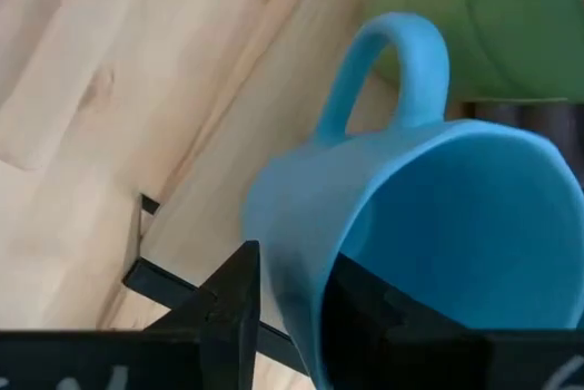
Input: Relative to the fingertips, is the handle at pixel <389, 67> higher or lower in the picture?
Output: higher
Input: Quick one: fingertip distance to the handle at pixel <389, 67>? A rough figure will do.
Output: 11 centimetres
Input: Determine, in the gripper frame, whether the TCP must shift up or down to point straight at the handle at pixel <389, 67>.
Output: up
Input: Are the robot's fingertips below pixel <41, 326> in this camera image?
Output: no
